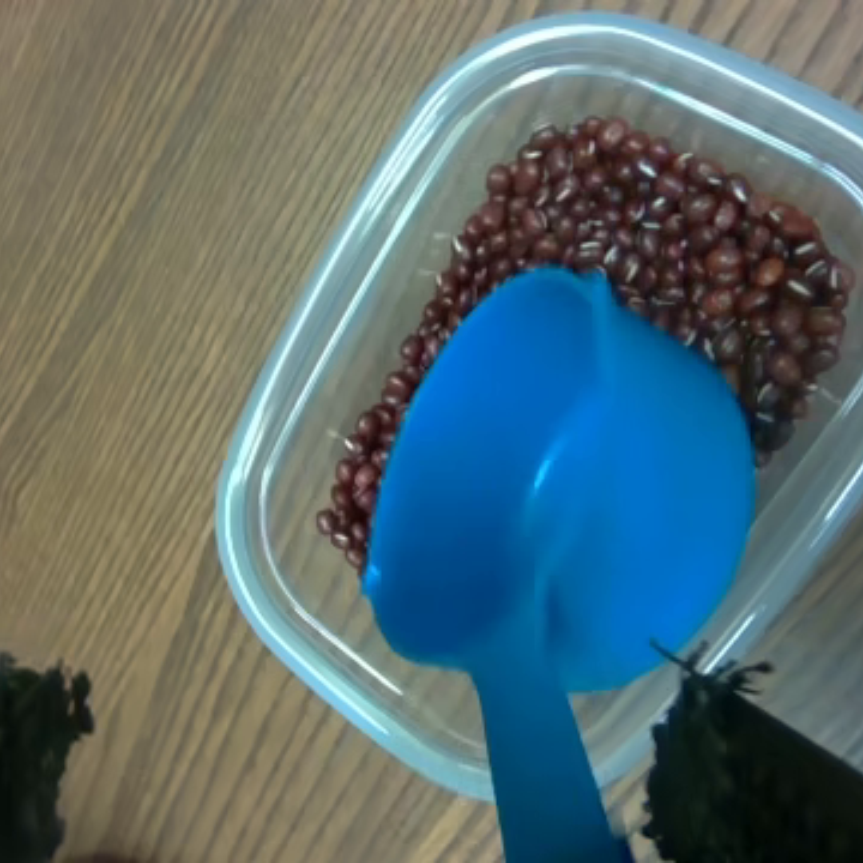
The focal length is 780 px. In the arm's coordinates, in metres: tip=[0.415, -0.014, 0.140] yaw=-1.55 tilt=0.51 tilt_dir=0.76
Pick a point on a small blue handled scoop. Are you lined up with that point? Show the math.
Small blue handled scoop: pixel (564, 507)
Spot straight below the gripper: (552, 516)
Gap right in the picture ≈ 0.016 m
Gap up in the picture ≈ 0.020 m
Picture right, in the arm's axes = (cos(yaw), sin(yaw)) = (cos(-1.55), sin(-1.55)) = (0.021, -1.000)
Picture up, in the arm's axes = (-sin(yaw), cos(yaw)) = (1.000, 0.021)
Move = gap right × picture right + gap up × picture up = 0.016 × (0.021, -1.000) + 0.020 × (1.000, 0.021) = (0.020, -0.016) m
New position = tip + move = (0.415, -0.014) + (0.020, -0.016) = (0.435, -0.030) m
Distance to move = √(0.020² + (-0.016)²) = 0.026 m
Lined up (within 0.02 m)? 0.026 ≥ 0.02, so no
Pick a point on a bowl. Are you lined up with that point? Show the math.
Bowl: pixel (569, 68)
Spot straight below the gripper: (552, 516)
Gap right in the picture ≈ 0.011 m
Gap up in the picture ≈ 0.105 m
Picture right, in the arm's axes = (cos(yaw), sin(yaw)) = (cos(-1.55), sin(-1.55)) = (0.021, -1.000)
Picture up, in the arm's axes = (-sin(yaw), cos(yaw)) = (1.000, 0.021)
Move = gap right × picture right + gap up × picture up = 0.011 × (0.021, -1.000) + 0.105 × (1.000, 0.021) = (0.105, -0.009) m
New position = tip + move = (0.415, -0.014) + (0.105, -0.009) = (0.520, -0.023) m
Distance to move = √(0.105² + (-0.009)²) = 0.105 m
Lined up (within 0.02 m)? 0.105 ≥ 0.02, so no
